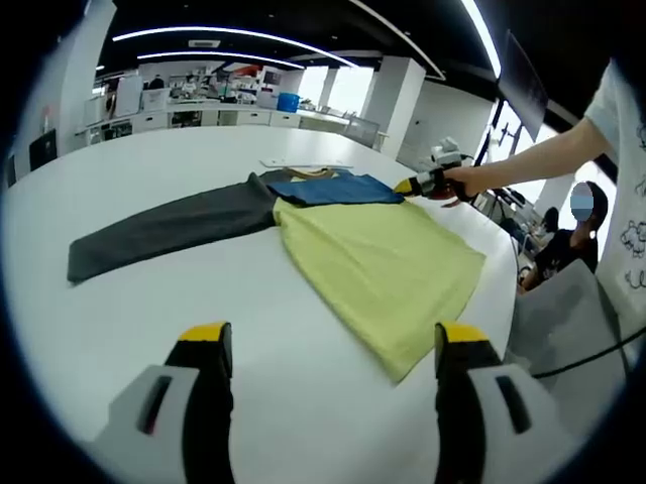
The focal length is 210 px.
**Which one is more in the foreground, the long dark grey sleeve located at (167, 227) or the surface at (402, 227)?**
The long dark grey sleeve located at (167, 227), I think.

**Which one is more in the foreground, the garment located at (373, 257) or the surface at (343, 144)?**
The garment located at (373, 257), I think.

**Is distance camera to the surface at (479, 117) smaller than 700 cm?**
Yep

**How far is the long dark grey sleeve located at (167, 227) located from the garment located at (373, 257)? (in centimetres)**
Roughly 28.3 cm in a straight line.

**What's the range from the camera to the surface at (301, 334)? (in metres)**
Roughly 0.169 m.

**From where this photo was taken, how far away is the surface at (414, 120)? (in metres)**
Around 4.543 m.

